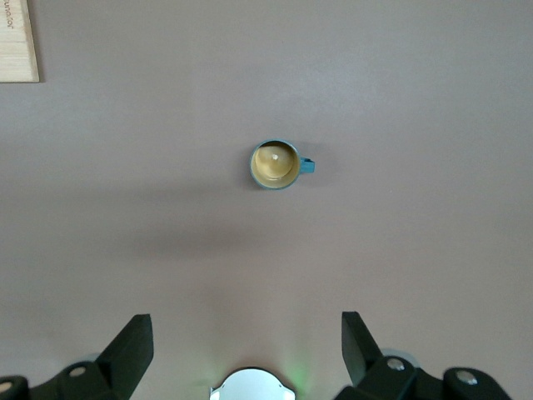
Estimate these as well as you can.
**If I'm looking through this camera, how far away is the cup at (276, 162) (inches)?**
Estimated at 23.4 inches.

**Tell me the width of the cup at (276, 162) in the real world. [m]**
Close to 0.092 meters.

